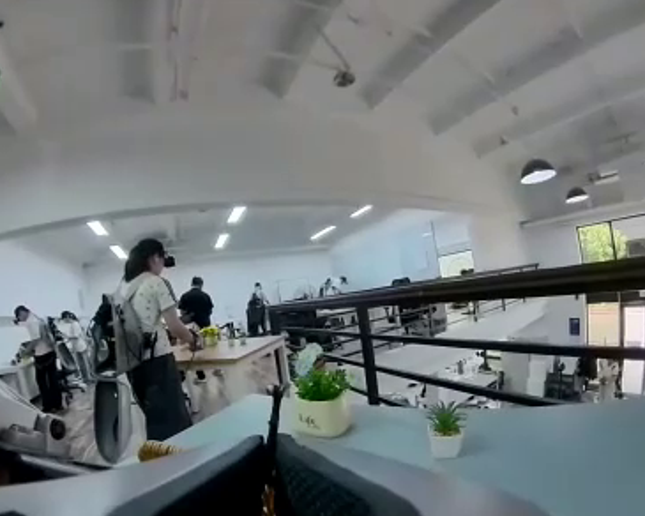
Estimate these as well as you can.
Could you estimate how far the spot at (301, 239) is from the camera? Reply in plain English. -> The spot at (301, 239) lies at roughly 5.56 meters from the camera.
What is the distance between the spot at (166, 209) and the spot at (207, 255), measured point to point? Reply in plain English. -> The actual distance between the spot at (166, 209) and the spot at (207, 255) is close to 2.85 meters.
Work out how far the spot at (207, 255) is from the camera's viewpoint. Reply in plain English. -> The spot at (207, 255) lies at roughly 5.00 meters from the camera.
